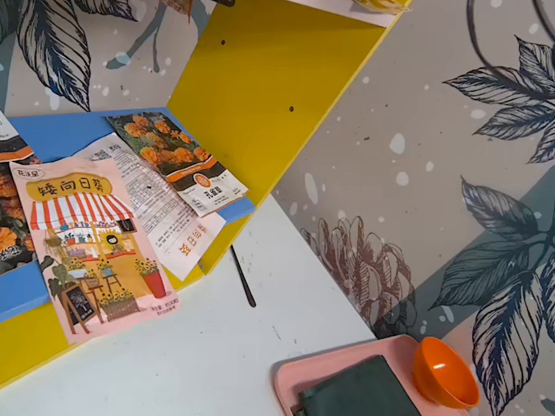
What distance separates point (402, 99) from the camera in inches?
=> ~33.4 in.
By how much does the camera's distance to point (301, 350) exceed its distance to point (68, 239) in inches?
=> ~12.5 in.
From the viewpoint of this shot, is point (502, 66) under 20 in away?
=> No.
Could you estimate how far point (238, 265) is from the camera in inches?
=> ~28.6 in.
